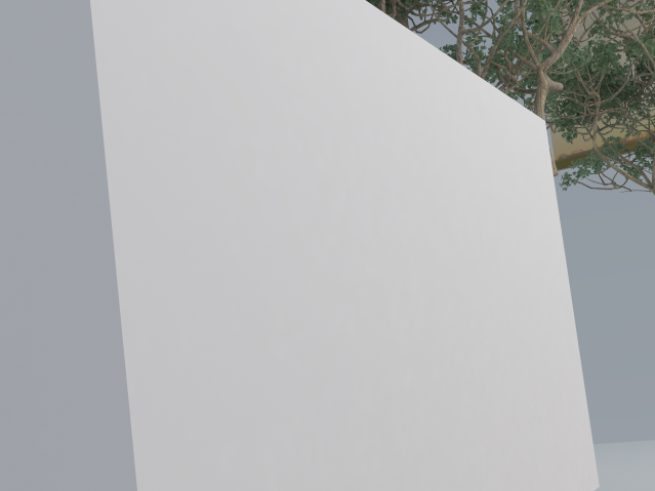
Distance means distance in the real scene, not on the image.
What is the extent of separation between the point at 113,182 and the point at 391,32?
203cm

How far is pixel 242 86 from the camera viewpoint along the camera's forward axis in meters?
2.76

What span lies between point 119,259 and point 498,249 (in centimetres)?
286

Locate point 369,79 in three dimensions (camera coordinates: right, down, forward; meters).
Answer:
(0.17, -0.65, 3.60)

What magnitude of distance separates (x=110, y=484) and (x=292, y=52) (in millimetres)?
1609

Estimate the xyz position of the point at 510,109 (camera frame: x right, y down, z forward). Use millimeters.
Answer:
(1063, -788, 5294)

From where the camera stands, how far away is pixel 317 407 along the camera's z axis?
2.81 m

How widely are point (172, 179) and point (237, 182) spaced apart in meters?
0.30

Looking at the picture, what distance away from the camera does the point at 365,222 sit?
132 inches

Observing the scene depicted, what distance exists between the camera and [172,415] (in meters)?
2.21

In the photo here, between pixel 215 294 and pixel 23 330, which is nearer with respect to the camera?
pixel 23 330

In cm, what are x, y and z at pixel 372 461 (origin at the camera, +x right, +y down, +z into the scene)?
(15, 74, 307)

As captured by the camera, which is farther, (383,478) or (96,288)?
(383,478)

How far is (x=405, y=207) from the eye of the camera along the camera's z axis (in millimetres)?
3692

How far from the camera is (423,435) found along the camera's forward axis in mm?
3466

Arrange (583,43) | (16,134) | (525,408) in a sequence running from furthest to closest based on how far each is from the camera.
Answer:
1. (583,43)
2. (525,408)
3. (16,134)

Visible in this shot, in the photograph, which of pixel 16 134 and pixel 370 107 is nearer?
pixel 16 134

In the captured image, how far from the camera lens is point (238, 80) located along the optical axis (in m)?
2.75

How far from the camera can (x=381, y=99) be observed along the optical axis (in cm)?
367

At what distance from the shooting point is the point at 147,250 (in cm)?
223

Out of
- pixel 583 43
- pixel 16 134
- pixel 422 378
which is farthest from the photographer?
pixel 583 43

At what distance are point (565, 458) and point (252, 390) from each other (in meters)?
3.08

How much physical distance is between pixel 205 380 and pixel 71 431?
0.36 metres
